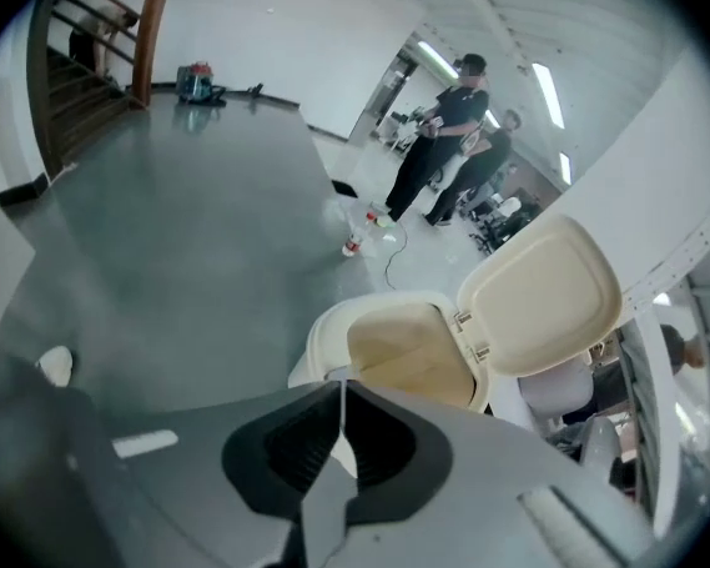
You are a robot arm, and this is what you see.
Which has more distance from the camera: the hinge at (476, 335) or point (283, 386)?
point (283, 386)
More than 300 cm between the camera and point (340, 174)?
no
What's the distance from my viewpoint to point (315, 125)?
277 cm
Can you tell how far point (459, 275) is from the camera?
223 cm
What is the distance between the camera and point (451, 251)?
251 cm
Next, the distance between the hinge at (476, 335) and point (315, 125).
395 cm
